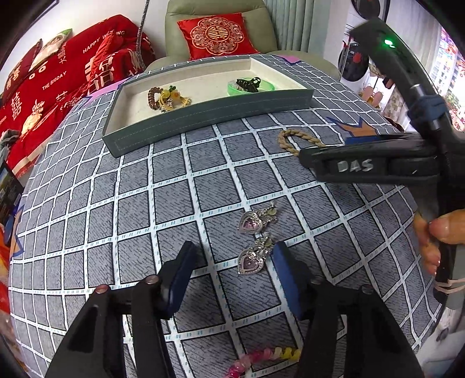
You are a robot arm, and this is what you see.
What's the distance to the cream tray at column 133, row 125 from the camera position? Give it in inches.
6.0 inches

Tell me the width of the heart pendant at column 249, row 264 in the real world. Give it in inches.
0.7 inches

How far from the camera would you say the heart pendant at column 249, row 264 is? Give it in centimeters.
11.5 centimeters

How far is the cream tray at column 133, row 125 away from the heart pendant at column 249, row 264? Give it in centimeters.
17.1 centimeters

